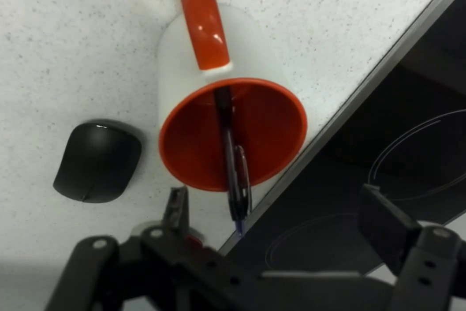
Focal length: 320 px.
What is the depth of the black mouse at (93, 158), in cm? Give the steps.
True size ~ 6.2 cm
Endpoints: (65, 149), (133, 173)
Size in the image = sqrt((133 - 65)**2 + (173 - 149)**2) = 72 px
Depth = focal length * true size / size in the image = 320 * 6.2 / 72 = 27.6 cm
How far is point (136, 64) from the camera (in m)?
0.244
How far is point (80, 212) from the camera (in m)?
0.365
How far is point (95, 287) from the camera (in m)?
0.089
